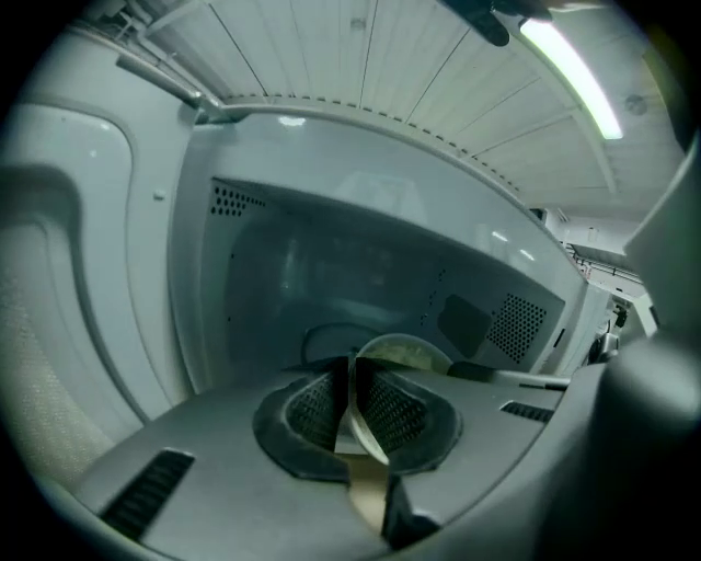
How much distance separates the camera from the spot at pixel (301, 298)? 31.9 cm
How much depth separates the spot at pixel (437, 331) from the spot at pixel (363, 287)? 6.2 cm
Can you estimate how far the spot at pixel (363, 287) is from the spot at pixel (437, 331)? 16.9 cm
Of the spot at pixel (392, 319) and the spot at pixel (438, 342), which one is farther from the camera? The spot at pixel (392, 319)
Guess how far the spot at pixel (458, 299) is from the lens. 25.2 cm
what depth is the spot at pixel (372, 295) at 34.7 cm
